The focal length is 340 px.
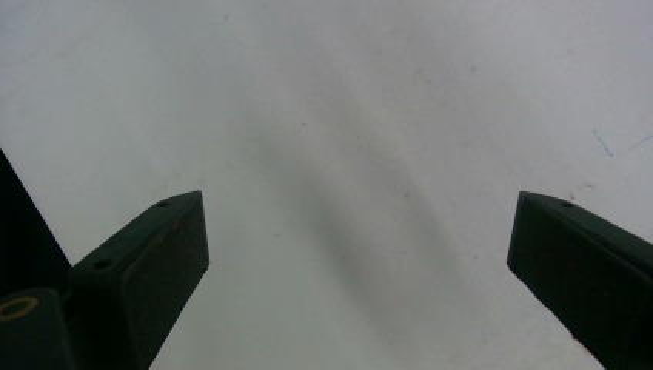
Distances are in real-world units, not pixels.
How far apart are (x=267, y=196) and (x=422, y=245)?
78mm

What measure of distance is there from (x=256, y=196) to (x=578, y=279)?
13.0 centimetres

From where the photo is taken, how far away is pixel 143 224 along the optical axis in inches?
2.94

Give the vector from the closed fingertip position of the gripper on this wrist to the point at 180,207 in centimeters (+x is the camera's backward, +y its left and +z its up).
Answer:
(2.9, 4.5, 0.1)

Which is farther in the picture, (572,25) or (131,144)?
(131,144)

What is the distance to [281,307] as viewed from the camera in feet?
0.542

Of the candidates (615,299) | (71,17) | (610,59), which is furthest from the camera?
(71,17)

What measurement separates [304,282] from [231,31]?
0.421ft

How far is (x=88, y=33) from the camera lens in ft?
0.560

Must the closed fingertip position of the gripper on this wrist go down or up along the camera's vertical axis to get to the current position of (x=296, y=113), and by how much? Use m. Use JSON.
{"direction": "up", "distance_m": 0.041}

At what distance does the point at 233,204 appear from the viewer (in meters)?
0.166

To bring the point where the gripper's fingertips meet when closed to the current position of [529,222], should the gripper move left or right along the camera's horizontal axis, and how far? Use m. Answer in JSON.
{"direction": "right", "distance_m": 0.043}

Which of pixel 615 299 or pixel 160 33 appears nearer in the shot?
pixel 615 299

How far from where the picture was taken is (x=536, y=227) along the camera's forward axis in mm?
83

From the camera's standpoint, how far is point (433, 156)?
15.7 centimetres

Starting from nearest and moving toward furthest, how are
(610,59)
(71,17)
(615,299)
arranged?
(615,299)
(610,59)
(71,17)

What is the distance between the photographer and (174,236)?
0.077m

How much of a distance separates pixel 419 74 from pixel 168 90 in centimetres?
12.4

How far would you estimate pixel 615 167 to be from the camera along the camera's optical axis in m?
0.149

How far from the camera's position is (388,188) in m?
0.159

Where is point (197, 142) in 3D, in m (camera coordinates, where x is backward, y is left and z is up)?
(-0.167, 0.064, 0.021)

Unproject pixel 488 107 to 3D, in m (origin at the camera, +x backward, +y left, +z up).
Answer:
(-0.154, -0.075, 0.036)

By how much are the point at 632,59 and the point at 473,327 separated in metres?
0.139

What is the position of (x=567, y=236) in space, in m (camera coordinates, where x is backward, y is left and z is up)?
(-0.073, -0.053, -0.011)

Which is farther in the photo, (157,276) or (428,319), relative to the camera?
(428,319)

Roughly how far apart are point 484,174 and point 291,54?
0.107 meters

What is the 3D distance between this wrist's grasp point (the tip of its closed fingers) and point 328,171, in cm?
5.2
